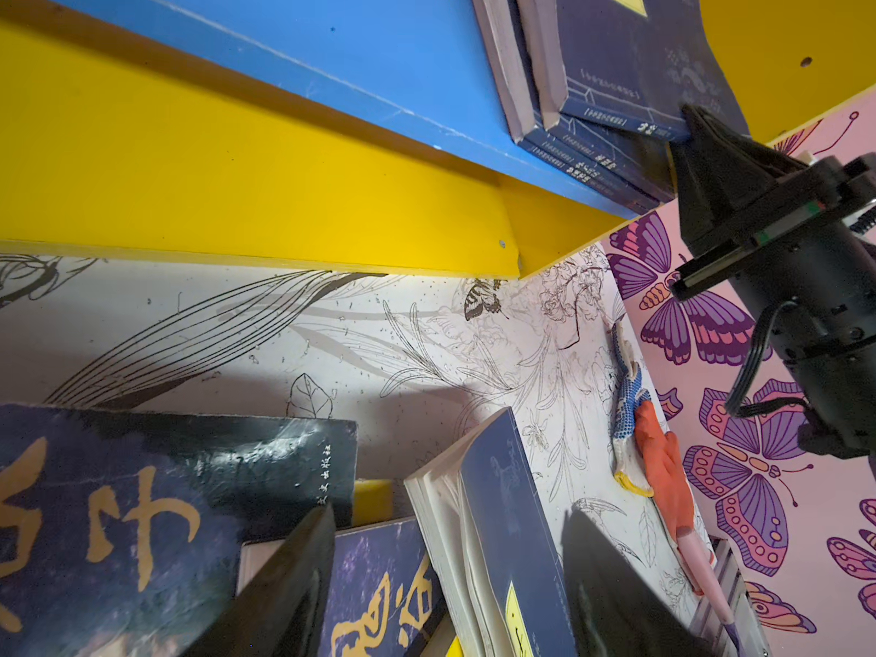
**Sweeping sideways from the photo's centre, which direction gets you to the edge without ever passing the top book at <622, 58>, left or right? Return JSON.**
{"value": "left"}

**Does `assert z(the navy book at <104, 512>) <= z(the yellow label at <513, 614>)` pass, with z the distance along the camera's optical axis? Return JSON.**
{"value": "yes"}

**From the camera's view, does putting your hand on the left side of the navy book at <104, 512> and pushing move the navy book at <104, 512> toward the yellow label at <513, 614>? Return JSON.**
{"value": "yes"}

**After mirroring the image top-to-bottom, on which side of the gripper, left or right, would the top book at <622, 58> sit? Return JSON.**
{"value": "right"}

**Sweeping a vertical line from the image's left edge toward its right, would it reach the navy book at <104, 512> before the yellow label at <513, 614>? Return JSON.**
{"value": "yes"}

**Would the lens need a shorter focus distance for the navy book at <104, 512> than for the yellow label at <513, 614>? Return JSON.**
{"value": "yes"}

